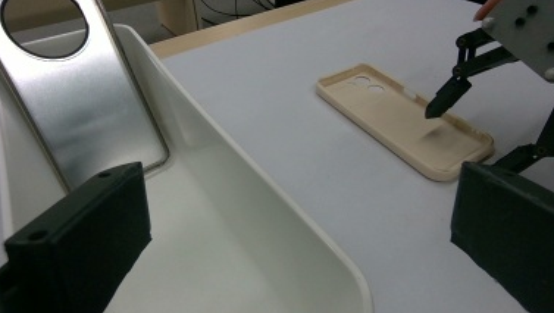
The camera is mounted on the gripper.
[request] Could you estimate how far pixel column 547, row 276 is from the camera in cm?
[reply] 6.5 cm
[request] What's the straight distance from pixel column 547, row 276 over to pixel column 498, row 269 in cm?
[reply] 1.1 cm
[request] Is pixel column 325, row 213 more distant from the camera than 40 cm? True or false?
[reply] False
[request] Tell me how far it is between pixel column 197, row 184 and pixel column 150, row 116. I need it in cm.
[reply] 7.0 cm
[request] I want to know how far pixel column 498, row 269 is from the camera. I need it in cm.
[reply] 7.5 cm
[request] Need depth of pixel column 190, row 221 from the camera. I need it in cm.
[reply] 22.9 cm
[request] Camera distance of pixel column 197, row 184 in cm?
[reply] 24.9 cm
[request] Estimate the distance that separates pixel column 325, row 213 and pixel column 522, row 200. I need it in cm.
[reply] 17.2 cm
